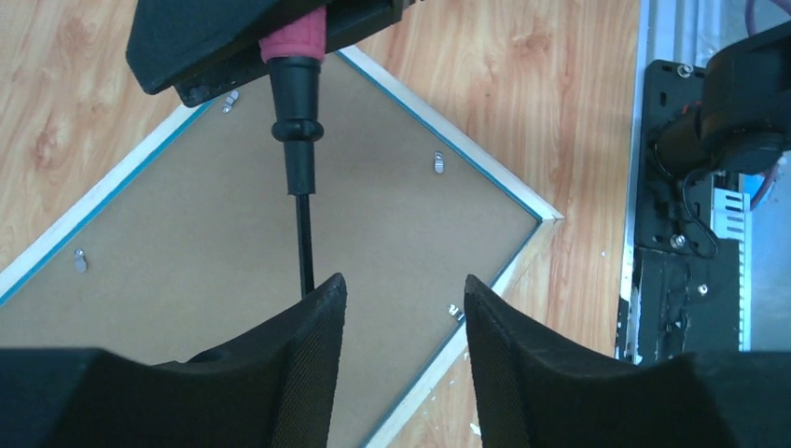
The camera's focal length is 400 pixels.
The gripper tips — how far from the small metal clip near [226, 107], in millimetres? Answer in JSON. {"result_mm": 308}
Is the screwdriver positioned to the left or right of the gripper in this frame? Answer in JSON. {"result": "left"}
